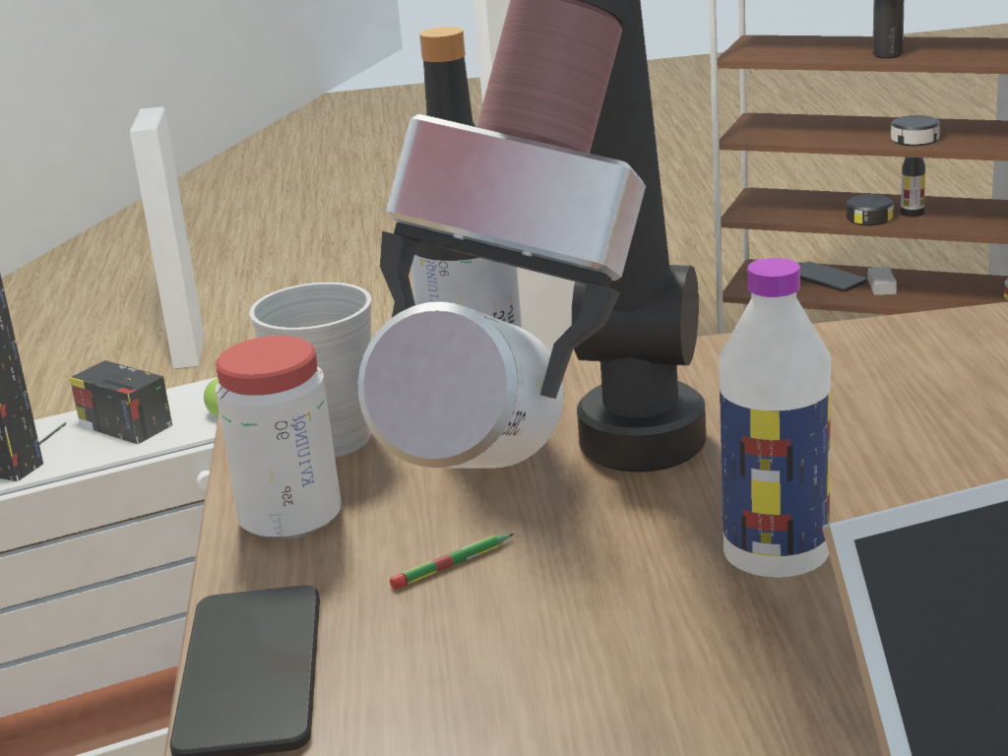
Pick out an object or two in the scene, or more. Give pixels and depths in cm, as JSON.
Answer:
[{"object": "bottle", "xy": [775, 430], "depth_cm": 93.8}, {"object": "jar", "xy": [278, 437], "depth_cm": 103.3}]

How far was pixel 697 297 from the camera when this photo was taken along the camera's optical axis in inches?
44.33

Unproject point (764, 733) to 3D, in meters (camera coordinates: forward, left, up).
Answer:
(0.844, -0.138, -0.189)

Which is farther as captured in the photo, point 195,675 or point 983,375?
point 983,375

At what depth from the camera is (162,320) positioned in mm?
3665

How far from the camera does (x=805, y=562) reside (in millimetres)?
980

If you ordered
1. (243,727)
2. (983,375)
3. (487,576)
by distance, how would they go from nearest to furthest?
(243,727), (487,576), (983,375)

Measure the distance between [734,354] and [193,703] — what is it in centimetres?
37.2

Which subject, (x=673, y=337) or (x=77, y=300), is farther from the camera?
(x=77, y=300)

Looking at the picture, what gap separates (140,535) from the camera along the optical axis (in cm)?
213.7

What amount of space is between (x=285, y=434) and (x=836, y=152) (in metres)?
2.046

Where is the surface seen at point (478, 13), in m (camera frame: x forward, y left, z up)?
(2.336, 0.037, 0.537)

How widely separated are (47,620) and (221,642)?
50.02 inches

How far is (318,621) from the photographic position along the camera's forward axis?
97.3cm

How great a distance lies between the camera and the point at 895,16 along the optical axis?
9.142ft

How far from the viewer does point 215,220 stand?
4.291 metres

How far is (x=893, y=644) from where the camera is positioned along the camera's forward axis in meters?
0.668

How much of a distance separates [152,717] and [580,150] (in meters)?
1.718
